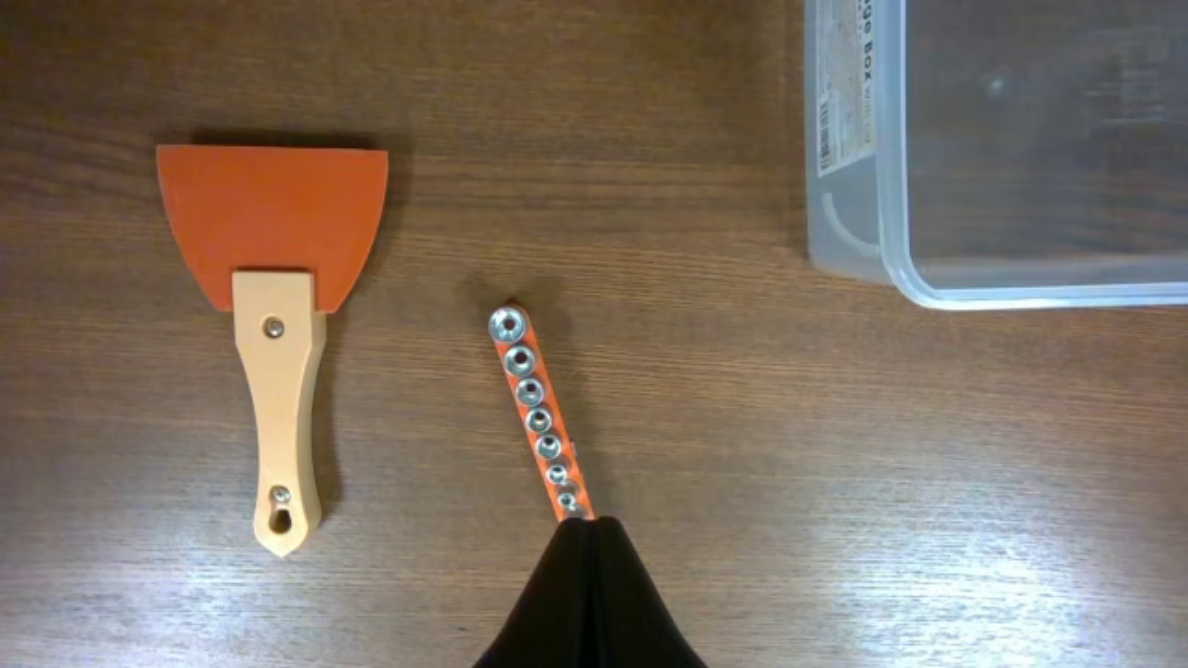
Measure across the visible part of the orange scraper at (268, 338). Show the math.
True size: about 17.5 cm
Endpoints: (263, 542), (273, 149)
Size in the image = sqrt((273 - 263)^2 + (542 - 149)^2) = 393 px
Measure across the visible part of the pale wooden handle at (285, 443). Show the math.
True size: about 12.5 cm
Endpoints: (276, 271), (292, 549)
Size in the image = sqrt((292 - 276)^2 + (549 - 271)^2) = 278 px
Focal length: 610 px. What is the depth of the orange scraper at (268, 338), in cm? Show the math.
Distance = focal length * true size / size in the image = 610 * 17.5 / 393 = 27.2 cm
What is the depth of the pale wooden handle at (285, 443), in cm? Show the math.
Distance = focal length * true size / size in the image = 610 * 12.5 / 278 = 27.4 cm
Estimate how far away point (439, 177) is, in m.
0.27
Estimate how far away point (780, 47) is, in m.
0.27
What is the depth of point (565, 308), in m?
0.28
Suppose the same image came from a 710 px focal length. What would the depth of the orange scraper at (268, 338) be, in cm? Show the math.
Distance = focal length * true size / size in the image = 710 * 17.5 / 393 = 31.6 cm
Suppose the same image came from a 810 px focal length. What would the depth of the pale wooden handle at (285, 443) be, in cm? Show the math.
Distance = focal length * true size / size in the image = 810 * 12.5 / 278 = 36.4 cm
